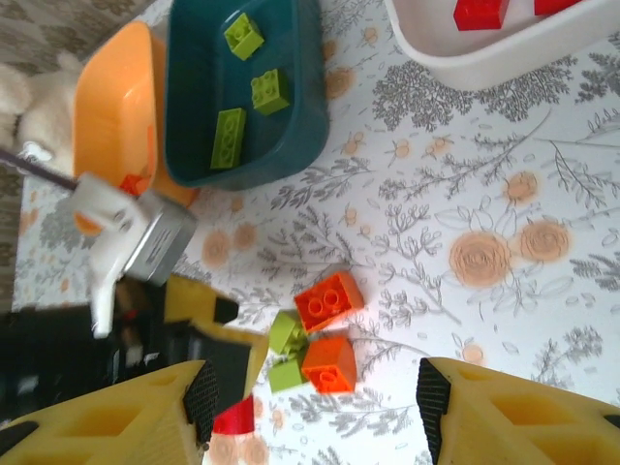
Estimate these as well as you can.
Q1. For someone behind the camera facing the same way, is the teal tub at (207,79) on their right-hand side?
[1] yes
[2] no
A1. [2] no

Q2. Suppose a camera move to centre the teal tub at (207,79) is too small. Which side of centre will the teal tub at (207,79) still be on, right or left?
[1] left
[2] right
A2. [1] left

